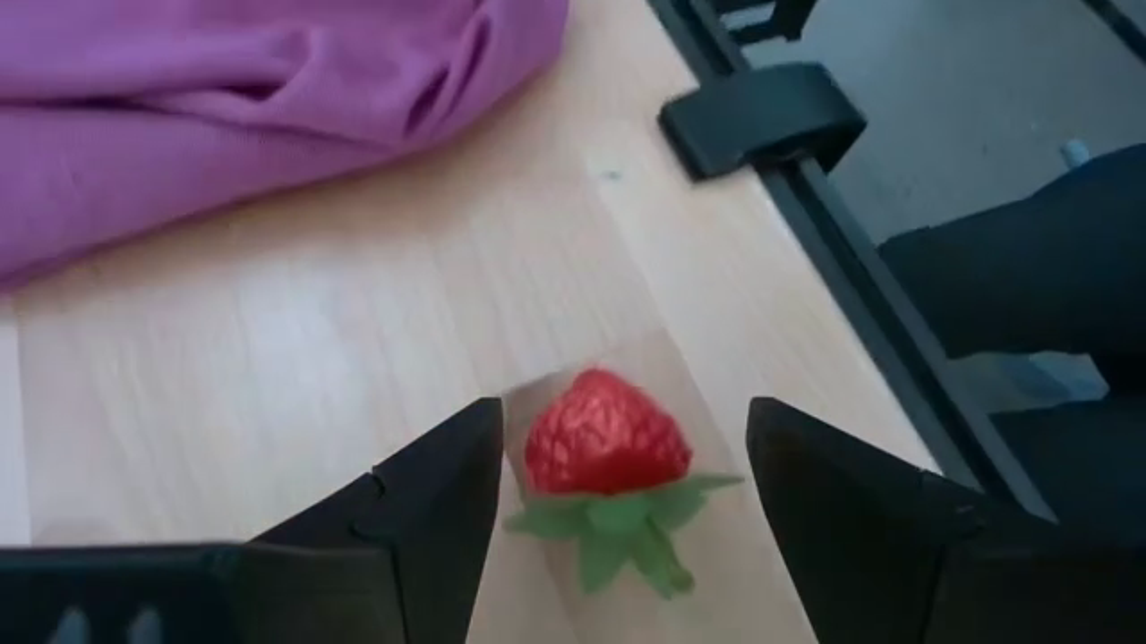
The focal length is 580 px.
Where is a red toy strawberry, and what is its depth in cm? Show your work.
Pixel: (615, 489)
Opposite edges: (580, 545), (678, 425)
Size in the image = √((678 - 580)² + (545 - 425)²) = 155 px
Real size ≈ 3.1 cm
Distance = focal length × real size / size in the image = 580 × 3.1 / 155 = 11.6 cm
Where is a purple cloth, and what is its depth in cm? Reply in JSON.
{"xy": [188, 104], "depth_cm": 13.5}
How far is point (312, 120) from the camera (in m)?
0.136
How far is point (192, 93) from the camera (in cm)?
13.5
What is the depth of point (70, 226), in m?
0.134
